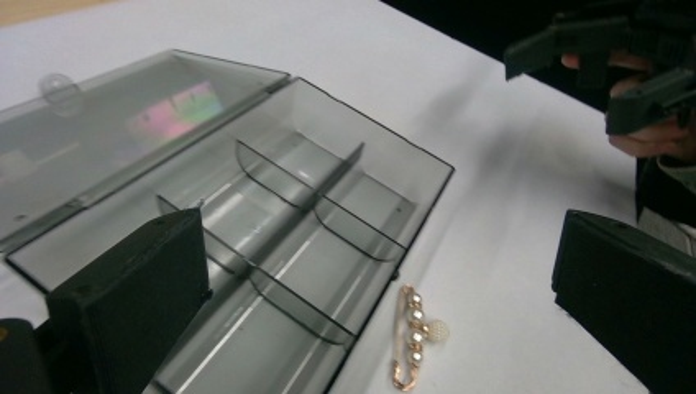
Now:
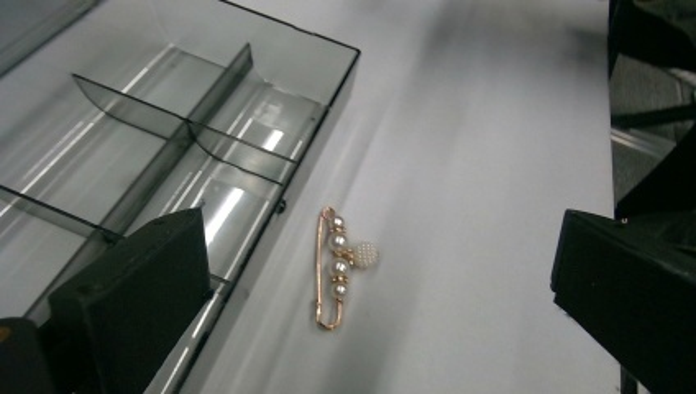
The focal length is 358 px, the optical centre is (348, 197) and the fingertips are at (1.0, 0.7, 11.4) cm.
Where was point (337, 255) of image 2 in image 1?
[415, 326]
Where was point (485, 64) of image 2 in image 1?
[529, 192]
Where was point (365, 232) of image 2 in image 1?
[437, 312]
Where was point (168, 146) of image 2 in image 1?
[290, 208]
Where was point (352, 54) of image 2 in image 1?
[448, 170]
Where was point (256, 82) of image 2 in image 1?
[358, 172]
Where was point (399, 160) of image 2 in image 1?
[465, 257]
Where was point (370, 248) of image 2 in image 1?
[443, 326]
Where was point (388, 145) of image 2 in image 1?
[456, 243]
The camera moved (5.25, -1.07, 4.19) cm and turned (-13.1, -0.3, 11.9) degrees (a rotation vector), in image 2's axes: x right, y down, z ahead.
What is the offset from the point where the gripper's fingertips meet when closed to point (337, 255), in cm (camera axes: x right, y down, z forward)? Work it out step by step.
In image 1: (415, 326)
Lens distortion: small
With the camera's turn undone = (415, 326) rotated by (13.1, 0.3, -11.9) degrees = (429, 224)
Parallax in x = 429 − 337 = 92 px
Pixels from centre = 429 − 348 = 81 px
Depth = (focal length × move right − pixels from centre × move ahead) ÷ parallax = (358 × 5.25 − 81 × 4.19) ÷ 92 = (1879.5 − 339.39) ÷ 92 = 1540.11 ÷ 92 = 16.7 cm
Right of the camera = (x − centre x) × depth ÷ focal length = (337 − 348) × 16.7 ÷ 358 = -0.5 cm
Down from the camera = (y − centre y) × depth ÷ focal length = (255 − 197) × 16.7 ÷ 358 = 2.7 cm
From the fingertips = (right, down, depth) − fingertips = (-0.5, 2.7, 16.7) − (1.0, 0.7, 11.4) = (-1.5, 2.0, 5.3) cm
Would closing now pinch that exact spot? no
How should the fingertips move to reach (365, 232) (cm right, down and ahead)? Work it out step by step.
In image 1: (437, 312)
Lens distortion: small
With the camera's turn undone = (437, 312) rotated by (13.1, 0.3, -11.9) degrees = (448, 207)
Parallax in x = 448 − 365 = 83 px
Pixels from centre = 448 − 348 = 100 px
Depth = (focal length × move right − pixels from centre × move ahead) ÷ parallax = (358 × 5.25 − 100 × 4.19) ÷ 83 = (1879.5 − 419) ÷ 83 = 1460.5 ÷ 83 = 17.6 cm
Right of the camera = (x − centre x) × depth ÷ focal length = (365 − 348) × 17.6 ÷ 358 = 0.8 cm
Down from the camera = (y − centre y) × depth ÷ focal length = (232 − 197) × 17.6 ÷ 358 = 1.7 cm
From the fingertips = (right, down, depth) − fingertips = (0.8, 1.7, 17.6) − (1.0, 0.7, 11.4) = (-0.2, 1.0, 6.2) cm
Would closing now pinch that exact spot? no
